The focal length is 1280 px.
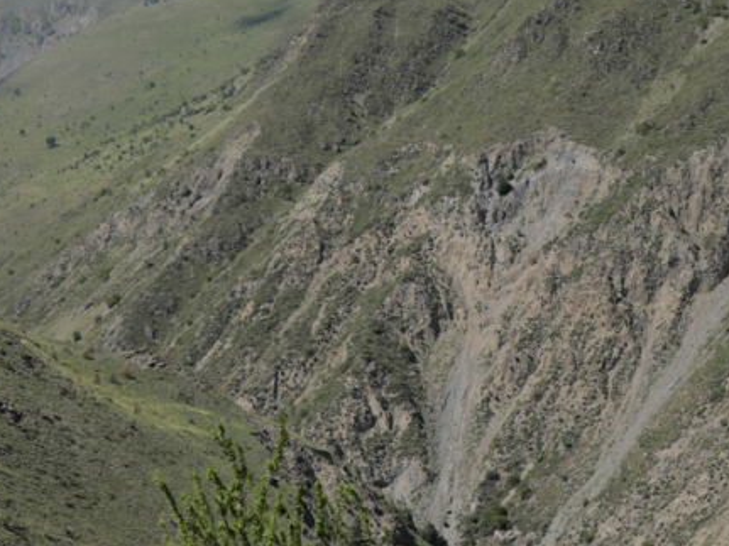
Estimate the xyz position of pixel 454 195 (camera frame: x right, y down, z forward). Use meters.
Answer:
(5.57, -4.72, 77.83)

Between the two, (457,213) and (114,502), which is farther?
(457,213)

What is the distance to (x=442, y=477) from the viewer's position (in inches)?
2610

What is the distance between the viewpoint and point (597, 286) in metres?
68.5

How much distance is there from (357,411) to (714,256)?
821 inches

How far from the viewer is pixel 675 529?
49297 millimetres

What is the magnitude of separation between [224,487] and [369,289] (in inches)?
2733

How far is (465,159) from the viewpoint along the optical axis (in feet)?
260

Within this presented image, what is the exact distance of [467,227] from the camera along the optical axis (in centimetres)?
7605

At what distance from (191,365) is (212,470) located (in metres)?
72.9

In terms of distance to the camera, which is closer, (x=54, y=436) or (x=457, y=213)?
(x=54, y=436)

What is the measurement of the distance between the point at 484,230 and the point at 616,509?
24.9 meters

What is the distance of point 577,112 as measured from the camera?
7758 cm

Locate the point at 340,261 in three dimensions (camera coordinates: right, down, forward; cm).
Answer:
(-130, -71, 8028)

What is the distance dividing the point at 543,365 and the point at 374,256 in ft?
51.1

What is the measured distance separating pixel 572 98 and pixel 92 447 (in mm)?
47024

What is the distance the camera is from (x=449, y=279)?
75620 mm

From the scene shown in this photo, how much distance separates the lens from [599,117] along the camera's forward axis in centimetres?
7653

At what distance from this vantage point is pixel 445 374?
72517mm

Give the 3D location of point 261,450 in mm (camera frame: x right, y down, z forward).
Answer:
(-3786, 6736, 49086)
